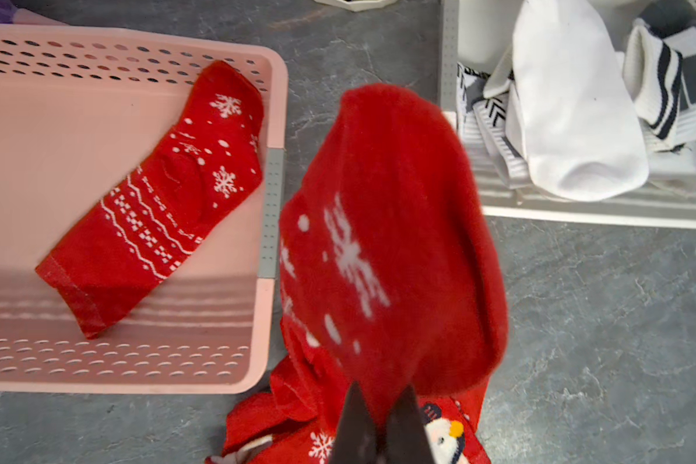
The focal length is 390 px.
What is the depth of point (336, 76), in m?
0.356
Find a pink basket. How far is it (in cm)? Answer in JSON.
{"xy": [46, 368], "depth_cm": 25.3}
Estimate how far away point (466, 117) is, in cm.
34.0
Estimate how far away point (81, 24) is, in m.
0.348
